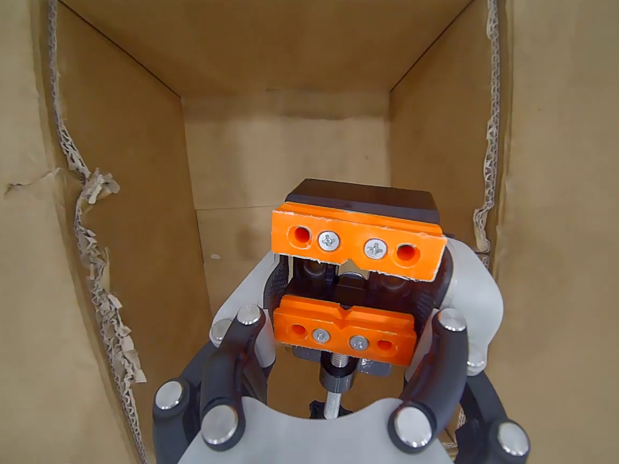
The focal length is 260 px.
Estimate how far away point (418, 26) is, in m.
0.158
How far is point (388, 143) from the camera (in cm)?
28.3
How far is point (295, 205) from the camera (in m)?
0.091
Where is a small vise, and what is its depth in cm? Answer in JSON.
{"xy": [358, 242], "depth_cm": 8.3}
